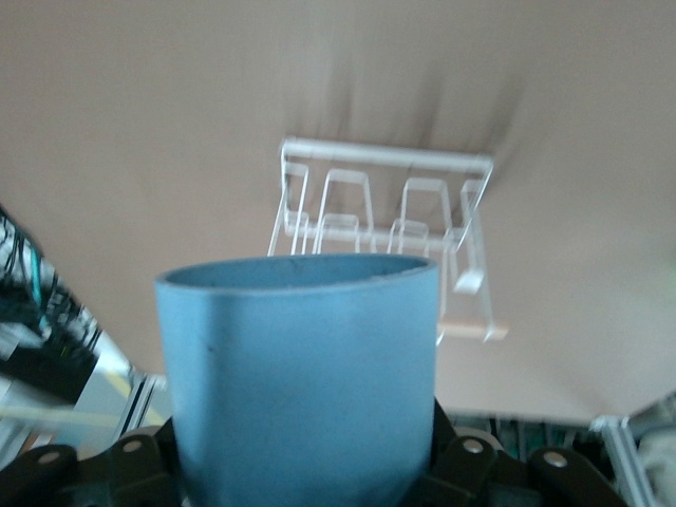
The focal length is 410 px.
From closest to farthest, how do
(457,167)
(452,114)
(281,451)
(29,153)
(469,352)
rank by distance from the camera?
(281,451)
(452,114)
(457,167)
(29,153)
(469,352)

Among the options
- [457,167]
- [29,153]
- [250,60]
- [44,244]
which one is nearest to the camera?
[250,60]

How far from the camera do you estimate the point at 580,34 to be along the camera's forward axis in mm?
339

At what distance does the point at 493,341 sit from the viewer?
732 mm

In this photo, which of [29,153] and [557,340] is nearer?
[29,153]

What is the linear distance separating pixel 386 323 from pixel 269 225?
471mm

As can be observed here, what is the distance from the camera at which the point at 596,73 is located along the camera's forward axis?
36.2 centimetres

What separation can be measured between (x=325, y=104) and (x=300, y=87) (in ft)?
0.096

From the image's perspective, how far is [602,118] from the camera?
0.394m

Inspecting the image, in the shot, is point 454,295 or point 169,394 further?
point 454,295

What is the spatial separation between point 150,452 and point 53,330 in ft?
2.727

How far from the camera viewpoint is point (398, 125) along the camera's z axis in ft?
1.371

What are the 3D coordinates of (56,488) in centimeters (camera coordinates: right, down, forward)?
(-6.8, 5.5, 9.7)

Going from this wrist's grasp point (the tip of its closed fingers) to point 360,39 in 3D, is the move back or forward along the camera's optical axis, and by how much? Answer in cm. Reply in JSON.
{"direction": "forward", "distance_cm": 19.2}

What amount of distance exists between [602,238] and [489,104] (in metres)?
0.256

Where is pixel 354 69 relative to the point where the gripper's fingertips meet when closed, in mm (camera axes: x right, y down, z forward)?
(22, -237, 213)

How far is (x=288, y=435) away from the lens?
0.296ft

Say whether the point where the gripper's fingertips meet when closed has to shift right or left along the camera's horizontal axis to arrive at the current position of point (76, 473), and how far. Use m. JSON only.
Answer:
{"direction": "left", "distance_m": 0.057}

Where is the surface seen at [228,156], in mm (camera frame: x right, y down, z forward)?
(-128, -115, 466)

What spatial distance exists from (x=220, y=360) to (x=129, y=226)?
558mm

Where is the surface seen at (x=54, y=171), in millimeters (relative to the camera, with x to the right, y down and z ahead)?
(-355, -107, 502)

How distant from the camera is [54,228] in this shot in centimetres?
58.7

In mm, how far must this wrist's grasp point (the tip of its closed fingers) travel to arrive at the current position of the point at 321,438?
76

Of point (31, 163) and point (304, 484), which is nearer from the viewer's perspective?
point (304, 484)

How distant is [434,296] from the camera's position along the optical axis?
106 mm

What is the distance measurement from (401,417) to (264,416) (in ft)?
0.111

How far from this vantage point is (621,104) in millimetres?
382
